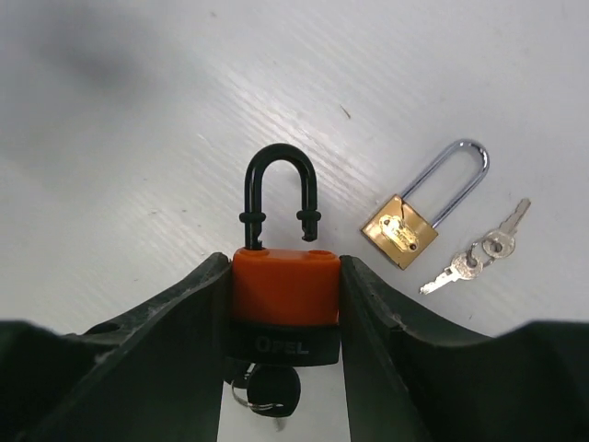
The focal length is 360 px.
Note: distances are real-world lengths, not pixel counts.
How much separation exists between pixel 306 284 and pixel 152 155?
12.1cm

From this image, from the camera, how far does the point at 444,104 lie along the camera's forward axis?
0.19m

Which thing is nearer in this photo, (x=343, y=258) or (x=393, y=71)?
(x=343, y=258)

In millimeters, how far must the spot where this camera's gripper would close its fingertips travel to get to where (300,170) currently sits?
39

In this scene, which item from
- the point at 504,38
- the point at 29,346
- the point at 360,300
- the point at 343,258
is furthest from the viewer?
the point at 504,38

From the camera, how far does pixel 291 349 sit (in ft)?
0.44

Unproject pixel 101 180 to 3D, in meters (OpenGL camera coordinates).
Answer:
(-0.107, 0.021, -0.202)

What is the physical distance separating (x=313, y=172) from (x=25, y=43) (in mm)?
187

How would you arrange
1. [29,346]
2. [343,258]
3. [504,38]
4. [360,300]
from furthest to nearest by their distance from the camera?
[504,38] > [343,258] > [360,300] > [29,346]

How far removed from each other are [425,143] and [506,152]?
43 millimetres

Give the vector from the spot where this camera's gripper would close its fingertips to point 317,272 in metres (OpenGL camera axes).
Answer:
(0.012, -0.002, 0.014)

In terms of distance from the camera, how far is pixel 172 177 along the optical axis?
0.655ft

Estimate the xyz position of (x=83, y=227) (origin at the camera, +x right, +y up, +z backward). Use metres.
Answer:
(-0.118, -0.006, -0.203)

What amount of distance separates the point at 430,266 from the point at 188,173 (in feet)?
0.46

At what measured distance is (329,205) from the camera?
19.5 centimetres

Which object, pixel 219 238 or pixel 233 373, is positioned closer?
pixel 233 373

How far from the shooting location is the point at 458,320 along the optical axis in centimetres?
19.2

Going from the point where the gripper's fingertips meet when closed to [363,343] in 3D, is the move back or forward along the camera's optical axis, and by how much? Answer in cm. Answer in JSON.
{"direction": "back", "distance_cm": 5.5}

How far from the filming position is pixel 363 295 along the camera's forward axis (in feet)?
0.33

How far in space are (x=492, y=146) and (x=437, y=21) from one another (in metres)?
0.07

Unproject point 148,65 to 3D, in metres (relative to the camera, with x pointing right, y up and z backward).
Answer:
(-0.080, 0.085, -0.199)

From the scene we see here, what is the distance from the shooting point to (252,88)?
0.20 m

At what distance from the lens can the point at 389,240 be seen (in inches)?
7.24

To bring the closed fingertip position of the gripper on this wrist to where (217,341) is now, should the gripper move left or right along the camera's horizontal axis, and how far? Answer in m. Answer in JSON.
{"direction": "left", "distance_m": 0.020}

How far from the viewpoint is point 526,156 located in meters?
0.19

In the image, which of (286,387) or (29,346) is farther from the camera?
(286,387)
